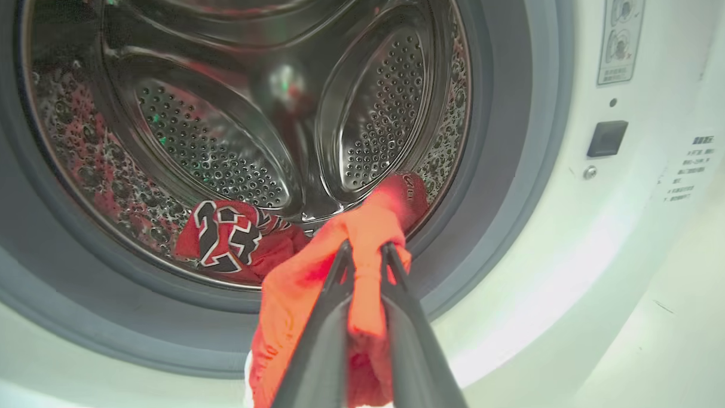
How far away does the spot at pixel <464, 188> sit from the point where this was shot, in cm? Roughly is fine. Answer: I'd say 19 cm.
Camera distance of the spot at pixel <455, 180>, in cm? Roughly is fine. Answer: That's 20 cm.
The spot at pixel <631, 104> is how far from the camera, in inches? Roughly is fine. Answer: About 6 in from the camera.
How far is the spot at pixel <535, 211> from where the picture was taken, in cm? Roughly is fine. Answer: Depth: 18 cm.
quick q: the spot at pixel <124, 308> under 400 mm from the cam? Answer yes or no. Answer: yes
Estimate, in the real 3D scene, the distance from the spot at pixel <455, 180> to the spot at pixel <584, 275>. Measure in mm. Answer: About 113 mm apart.
